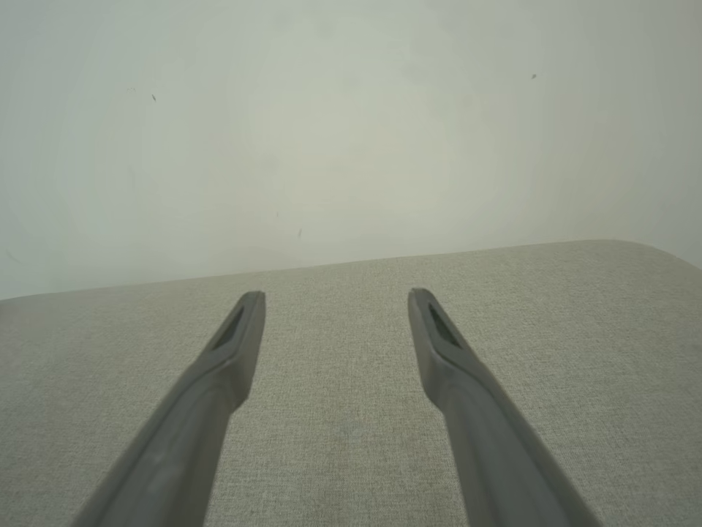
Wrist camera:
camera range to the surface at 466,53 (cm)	53
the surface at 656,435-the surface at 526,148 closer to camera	surface at 656,435
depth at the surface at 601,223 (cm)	60
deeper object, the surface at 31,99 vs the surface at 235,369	surface at 31,99
